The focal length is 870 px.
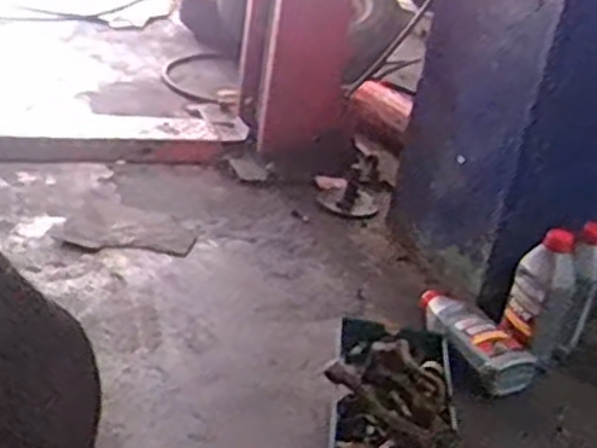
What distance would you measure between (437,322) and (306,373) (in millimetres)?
294

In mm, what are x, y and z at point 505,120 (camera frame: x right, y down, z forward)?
(393, -197, 1674)

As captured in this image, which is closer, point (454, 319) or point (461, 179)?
point (454, 319)

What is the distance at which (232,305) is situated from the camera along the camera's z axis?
62.39 inches

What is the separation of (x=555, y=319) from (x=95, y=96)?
157.5 cm

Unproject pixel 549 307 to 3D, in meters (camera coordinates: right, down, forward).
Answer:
(0.430, 0.144, 1.504)

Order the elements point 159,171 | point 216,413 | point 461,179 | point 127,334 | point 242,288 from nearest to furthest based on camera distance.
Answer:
point 216,413, point 127,334, point 242,288, point 461,179, point 159,171

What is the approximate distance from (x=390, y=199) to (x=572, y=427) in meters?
0.757

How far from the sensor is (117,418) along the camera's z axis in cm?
125.1

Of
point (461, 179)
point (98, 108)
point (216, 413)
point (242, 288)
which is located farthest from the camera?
point (98, 108)

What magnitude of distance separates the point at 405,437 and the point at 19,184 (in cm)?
112.5

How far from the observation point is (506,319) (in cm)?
152.6

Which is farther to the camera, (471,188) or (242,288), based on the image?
(471,188)

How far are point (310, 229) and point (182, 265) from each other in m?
0.344

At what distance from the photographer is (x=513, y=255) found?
1559mm

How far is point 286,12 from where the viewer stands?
2.650 m

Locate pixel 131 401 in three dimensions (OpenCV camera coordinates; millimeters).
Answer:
(-250, 266, 1295)

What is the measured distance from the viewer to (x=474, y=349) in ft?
4.795

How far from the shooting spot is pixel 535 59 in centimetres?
162.6

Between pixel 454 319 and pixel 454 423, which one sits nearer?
pixel 454 423

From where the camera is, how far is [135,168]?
6.886 feet

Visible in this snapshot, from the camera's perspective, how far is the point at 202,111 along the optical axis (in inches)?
100.41

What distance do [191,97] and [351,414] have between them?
161.7 cm
